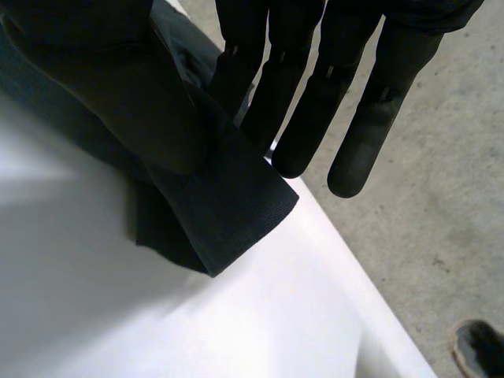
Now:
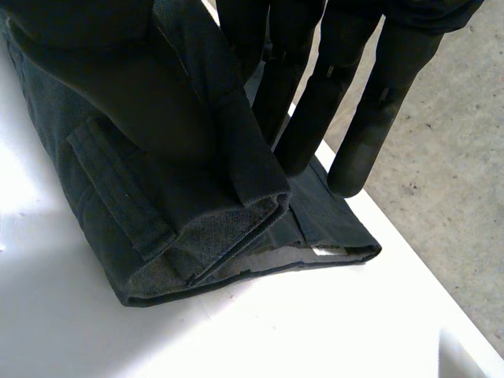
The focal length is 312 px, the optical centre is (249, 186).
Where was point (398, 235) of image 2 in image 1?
[328, 222]
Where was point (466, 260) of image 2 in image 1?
[395, 251]
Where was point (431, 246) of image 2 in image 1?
[362, 236]
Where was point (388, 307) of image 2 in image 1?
[299, 315]
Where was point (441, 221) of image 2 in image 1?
[373, 209]
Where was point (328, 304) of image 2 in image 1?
[202, 324]
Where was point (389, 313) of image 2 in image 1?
[299, 324]
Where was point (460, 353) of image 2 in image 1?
[380, 360]
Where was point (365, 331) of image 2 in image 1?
[257, 357]
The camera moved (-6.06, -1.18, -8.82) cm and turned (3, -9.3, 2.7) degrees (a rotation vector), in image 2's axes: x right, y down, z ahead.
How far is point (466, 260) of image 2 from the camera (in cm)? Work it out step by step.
In image 1: (395, 251)
Lens distortion: small
Corrected for the turn = (395, 251) rotated by (-3, 9.3, -2.7) degrees = (469, 267)
Parallax in y = 267 − 260 = 7 px, too small to triangulate
Depth ≈ 55.2 cm
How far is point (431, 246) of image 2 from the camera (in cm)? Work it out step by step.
In image 1: (362, 236)
Lens distortion: small
Corrected for the turn = (362, 236) rotated by (-3, 9.3, -2.7) degrees = (428, 250)
Parallax in y = 250 − 246 = 4 px, too small to triangulate
Depth ≈ 58.2 cm
